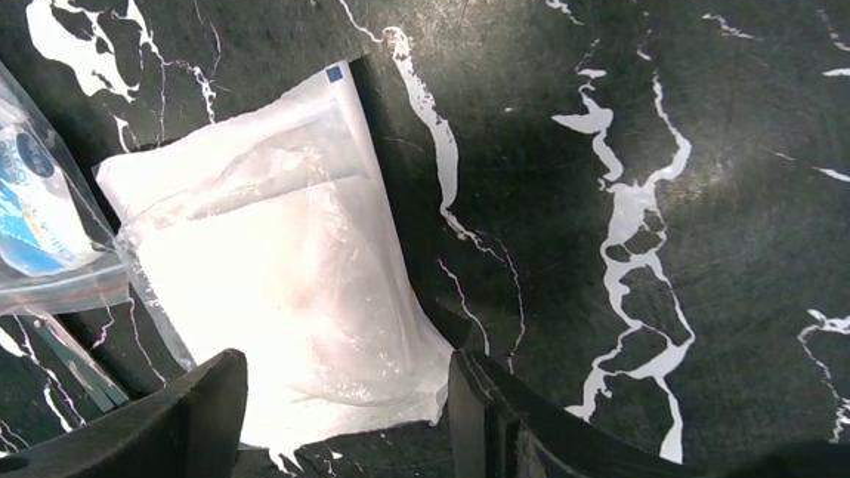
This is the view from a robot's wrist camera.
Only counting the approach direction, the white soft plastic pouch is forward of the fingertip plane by 0.03 meters.
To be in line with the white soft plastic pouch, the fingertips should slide 0.02 meters to the left.
